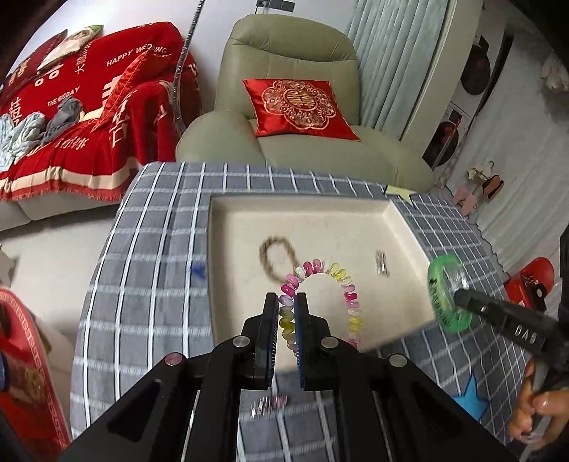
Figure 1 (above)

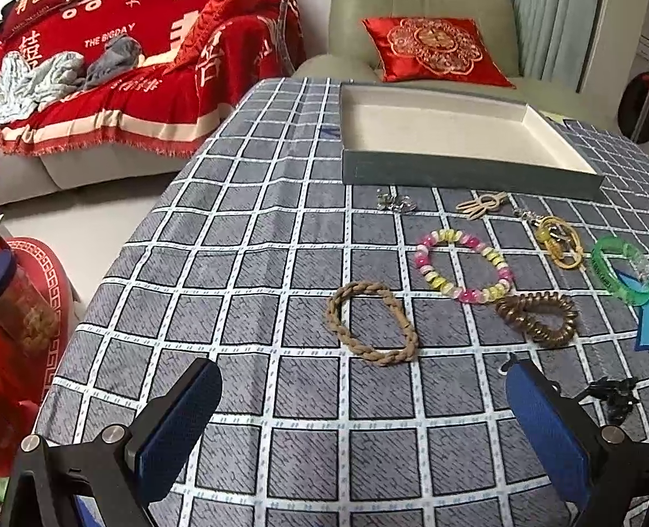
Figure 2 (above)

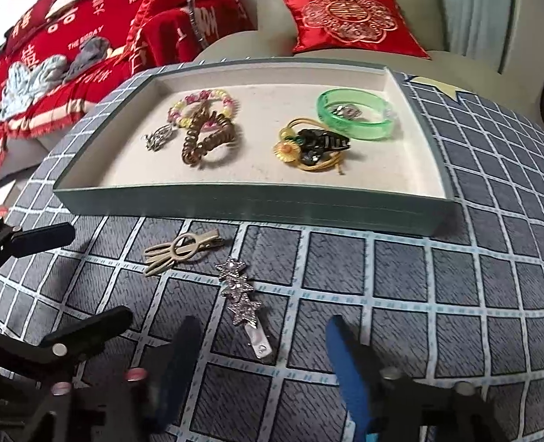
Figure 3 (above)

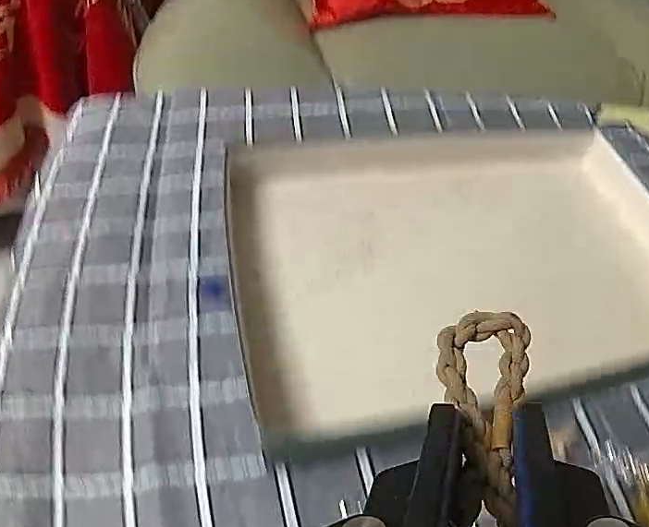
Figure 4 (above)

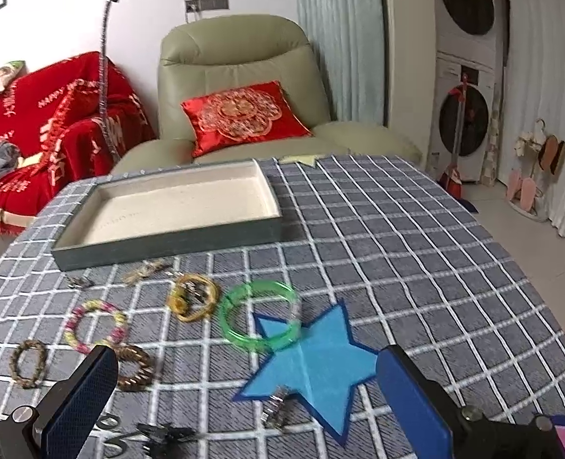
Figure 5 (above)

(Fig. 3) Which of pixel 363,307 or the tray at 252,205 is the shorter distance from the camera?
pixel 363,307

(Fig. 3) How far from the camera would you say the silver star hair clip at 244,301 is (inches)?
5.2 in

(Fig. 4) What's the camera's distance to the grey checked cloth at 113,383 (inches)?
11.4 in

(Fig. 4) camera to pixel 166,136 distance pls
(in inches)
17.4 in

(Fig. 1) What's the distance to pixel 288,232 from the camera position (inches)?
11.3 in

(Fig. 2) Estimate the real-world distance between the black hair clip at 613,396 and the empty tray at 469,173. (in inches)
8.9 in

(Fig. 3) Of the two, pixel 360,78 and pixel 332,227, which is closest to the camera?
pixel 332,227

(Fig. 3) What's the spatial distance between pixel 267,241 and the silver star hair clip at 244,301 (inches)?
1.6 in

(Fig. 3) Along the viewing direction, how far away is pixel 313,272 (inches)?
5.7 in

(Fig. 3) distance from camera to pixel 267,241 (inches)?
6.3 in

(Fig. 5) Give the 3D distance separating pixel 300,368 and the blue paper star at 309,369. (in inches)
0.3 in

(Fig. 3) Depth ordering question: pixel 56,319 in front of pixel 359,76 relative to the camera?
yes

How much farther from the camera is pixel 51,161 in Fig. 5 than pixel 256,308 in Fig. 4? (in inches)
20.9 in

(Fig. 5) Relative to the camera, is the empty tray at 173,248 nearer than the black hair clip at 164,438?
no

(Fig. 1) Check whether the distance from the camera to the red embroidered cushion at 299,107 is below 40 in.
yes

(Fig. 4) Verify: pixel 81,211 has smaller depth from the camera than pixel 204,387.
no

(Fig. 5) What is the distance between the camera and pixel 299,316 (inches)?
10.1 in

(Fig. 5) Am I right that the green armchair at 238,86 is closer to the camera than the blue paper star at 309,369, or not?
no

